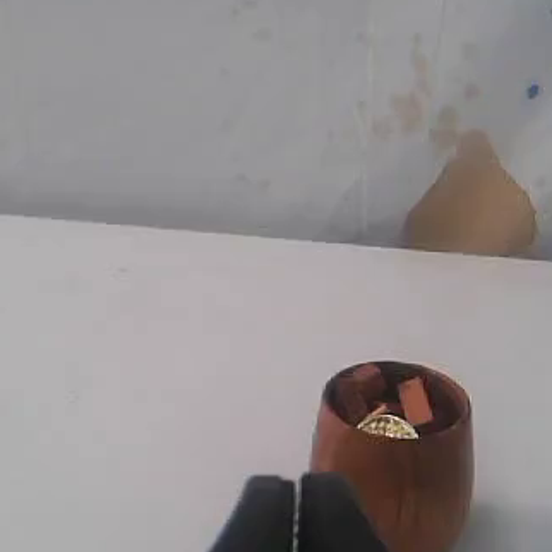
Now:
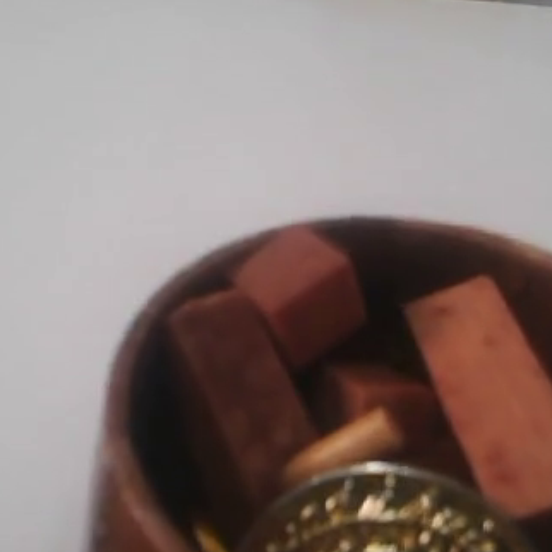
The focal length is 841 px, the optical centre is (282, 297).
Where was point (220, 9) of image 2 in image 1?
[346, 268]
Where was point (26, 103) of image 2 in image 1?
[248, 325]
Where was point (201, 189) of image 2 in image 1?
[334, 367]
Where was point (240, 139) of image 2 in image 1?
[354, 343]
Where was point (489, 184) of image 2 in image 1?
[482, 367]
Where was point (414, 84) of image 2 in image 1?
[452, 313]
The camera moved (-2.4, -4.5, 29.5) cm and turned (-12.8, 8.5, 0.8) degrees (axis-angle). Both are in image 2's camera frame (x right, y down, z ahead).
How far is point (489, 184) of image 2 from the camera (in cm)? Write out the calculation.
Match in image 1: (482, 367)
Lens distortion: small
With the camera's turn undone = (482, 367) rotated by (12.8, -8.5, -0.8) degrees = (354, 177)
Shift in x = 354 − 489 = -135 px
Pixels from centre = 354 − 282 = 72 px
Depth = (focal length × move right − pixels from centre × move ahead) / shift = (841 × (-2.4) − 72 × 29.5) / (-135) = (-2018.4 − 2124) / (-135) = -4142.4 / (-135) = 30.7 cm
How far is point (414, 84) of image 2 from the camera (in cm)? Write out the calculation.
Match in image 1: (452, 313)
Lens distortion: small
With the camera's turn undone = (452, 313) rotated by (12.8, -8.5, -0.8) degrees = (326, 122)
Shift in x = 326 − 414 = -88 px
Pixels from centre = 326 − 282 = 44 px
Depth = (focal length × move right − pixels from centre × move ahead) / shift = (841 × (-2.4) − 44 × 29.5) / (-88) = (-2018.4 − 1298) / (-88) = -3316.4 / (-88) = 37.7 cm
